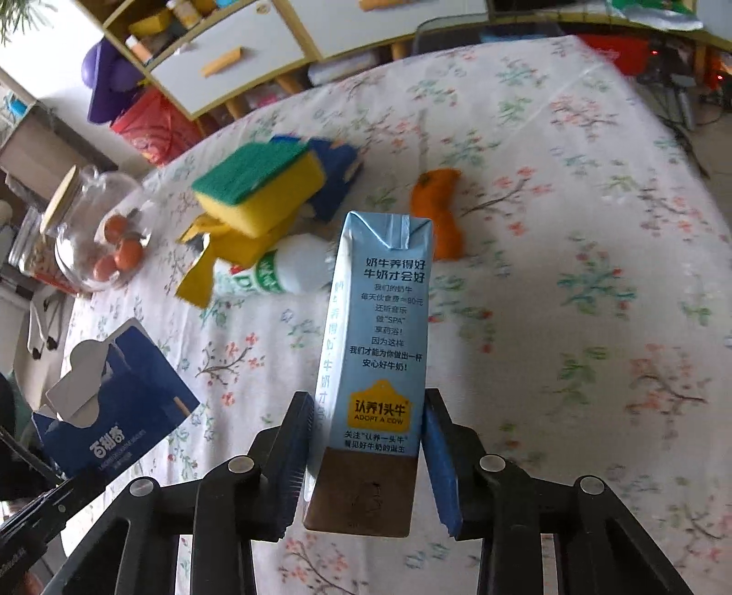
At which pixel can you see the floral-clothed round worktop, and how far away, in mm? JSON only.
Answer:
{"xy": [572, 256], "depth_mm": 162}

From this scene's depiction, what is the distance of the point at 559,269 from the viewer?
0.163m

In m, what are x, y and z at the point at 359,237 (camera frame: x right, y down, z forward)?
(-0.001, -0.026, 0.117)

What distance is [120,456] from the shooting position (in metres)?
0.137

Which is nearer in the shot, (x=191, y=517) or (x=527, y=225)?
(x=191, y=517)

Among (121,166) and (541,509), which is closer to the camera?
(541,509)

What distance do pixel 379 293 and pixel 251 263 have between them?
101 millimetres

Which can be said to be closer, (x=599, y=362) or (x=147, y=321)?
(x=599, y=362)

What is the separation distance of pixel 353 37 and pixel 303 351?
677 millimetres

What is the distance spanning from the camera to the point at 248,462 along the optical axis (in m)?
0.072

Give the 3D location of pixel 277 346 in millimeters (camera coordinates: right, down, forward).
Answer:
(-59, 27, 215)

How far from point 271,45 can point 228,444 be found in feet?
2.491

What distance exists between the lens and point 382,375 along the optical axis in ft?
0.329

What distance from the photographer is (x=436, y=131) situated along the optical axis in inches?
9.03

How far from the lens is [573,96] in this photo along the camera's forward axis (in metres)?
0.193

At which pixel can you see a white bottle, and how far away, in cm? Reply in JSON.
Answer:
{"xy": [284, 269], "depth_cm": 18.3}

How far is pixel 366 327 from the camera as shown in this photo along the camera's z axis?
105 mm

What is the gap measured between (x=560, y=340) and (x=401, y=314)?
10.7 cm

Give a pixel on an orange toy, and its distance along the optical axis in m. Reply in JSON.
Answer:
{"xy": [435, 210], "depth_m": 0.179}

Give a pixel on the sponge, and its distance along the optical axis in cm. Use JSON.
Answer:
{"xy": [336, 173], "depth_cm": 21.2}

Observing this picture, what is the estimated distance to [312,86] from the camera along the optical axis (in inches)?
27.04
